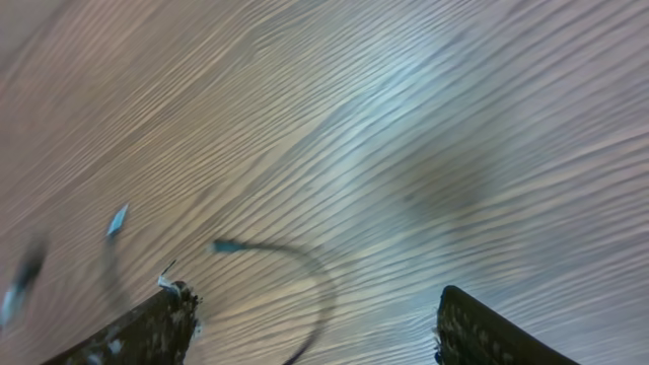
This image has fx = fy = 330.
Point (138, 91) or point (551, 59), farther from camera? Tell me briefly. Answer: Farther: point (138, 91)
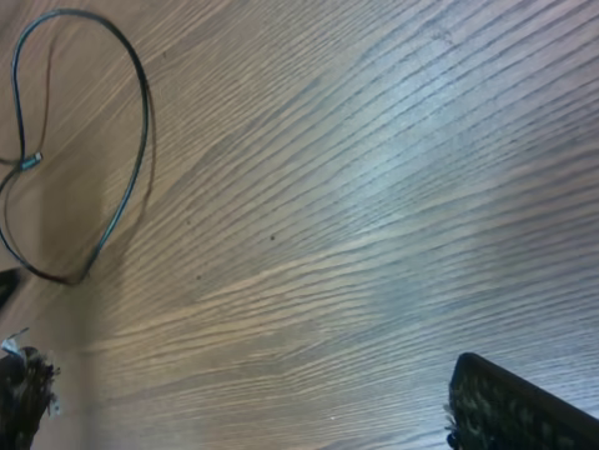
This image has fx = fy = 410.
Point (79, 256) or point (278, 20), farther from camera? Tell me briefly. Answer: Farther: point (79, 256)
